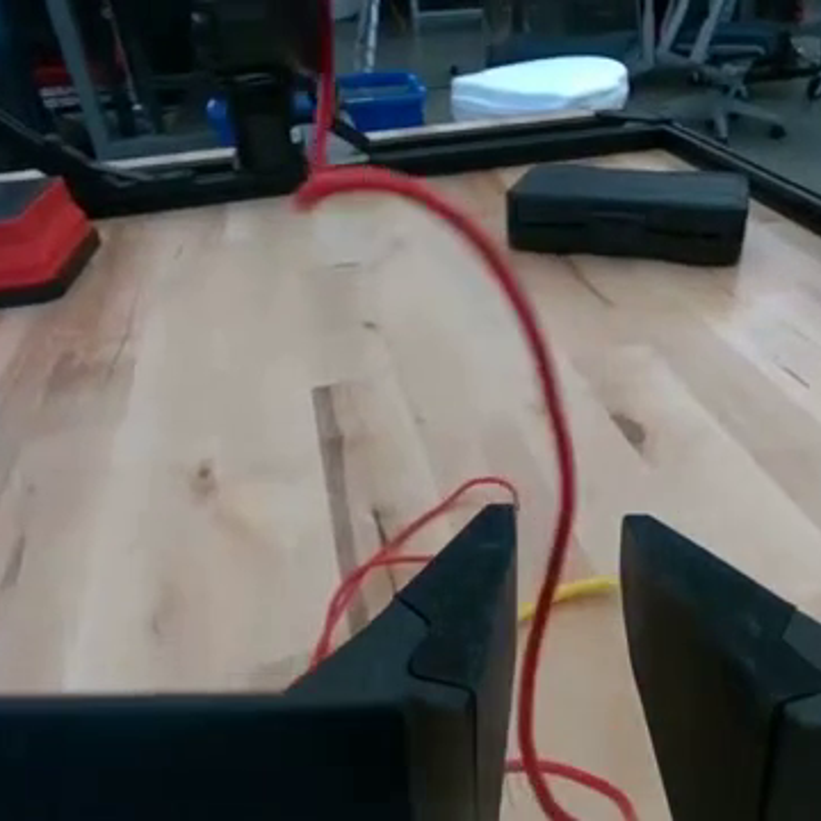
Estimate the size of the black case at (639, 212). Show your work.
Physical span ≈ 15.6 cm
Opposite edges: (506, 202), (745, 221)
Apparent span = √((745 − 506)² + (221 − 202)²) = 240 px
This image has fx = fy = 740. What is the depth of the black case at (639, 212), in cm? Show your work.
Distance from the camera = focal length × physical span / apparent span = 740 × 15.6 / 240 = 48.1 cm
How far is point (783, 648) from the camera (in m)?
0.066
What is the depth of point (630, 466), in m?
0.314
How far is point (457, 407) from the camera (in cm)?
35.6
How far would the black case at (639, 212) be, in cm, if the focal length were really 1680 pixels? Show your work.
Distance from the camera = focal length × physical span / apparent span = 1680 × 15.6 / 240 = 109.2 cm
